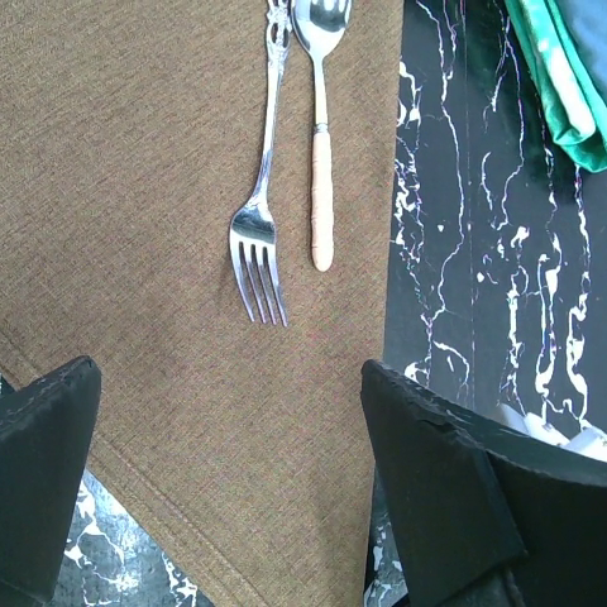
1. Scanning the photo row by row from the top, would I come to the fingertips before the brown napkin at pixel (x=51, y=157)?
No.
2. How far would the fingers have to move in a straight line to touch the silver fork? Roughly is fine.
Close to 126 millimeters.
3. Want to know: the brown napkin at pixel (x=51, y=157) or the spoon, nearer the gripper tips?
It's the brown napkin that's closer.
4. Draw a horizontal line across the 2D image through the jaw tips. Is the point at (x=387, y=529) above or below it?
The point at (x=387, y=529) appears below the jaw tips in the 2D image.
